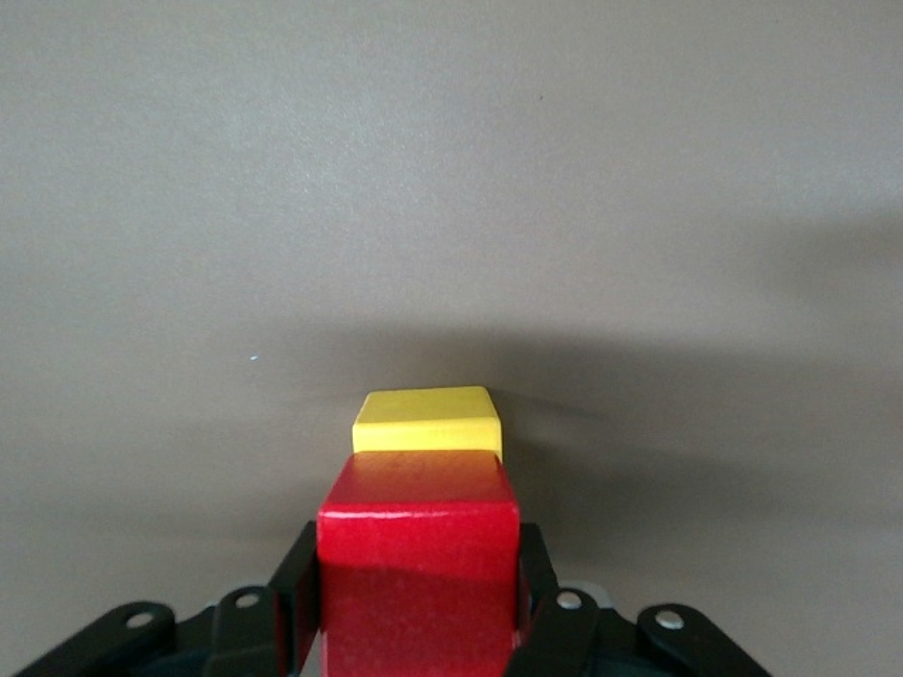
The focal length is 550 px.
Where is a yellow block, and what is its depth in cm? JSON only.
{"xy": [426, 421], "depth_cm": 18.4}
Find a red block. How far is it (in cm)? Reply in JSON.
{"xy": [419, 557], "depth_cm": 14.0}
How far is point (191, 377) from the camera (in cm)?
22.5
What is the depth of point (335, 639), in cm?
14.0
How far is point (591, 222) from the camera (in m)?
0.22
